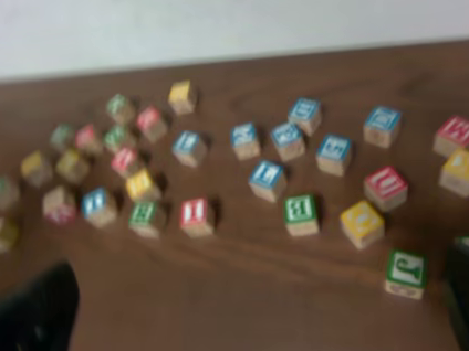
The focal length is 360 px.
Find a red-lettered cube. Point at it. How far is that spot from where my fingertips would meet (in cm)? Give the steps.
Where the fingertips would meet: pixel (248, 282), depth ≈ 9.5 cm
Red-lettered cube: pixel (386, 184), depth ≈ 36.0 cm
Ahead = object depth − fingertip depth = 36.0 − 9.5 = 26.5 cm
Right of the fingertips ≈ 13.9 cm
Down from the fingertips ≈ 0.0 cm
Distance = √(ahead² + right² + down²) = √(26.5² + 13.9² + 0.0²) = 29.9 cm
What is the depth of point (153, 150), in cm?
53.1
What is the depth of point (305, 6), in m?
0.507
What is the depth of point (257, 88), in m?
0.548
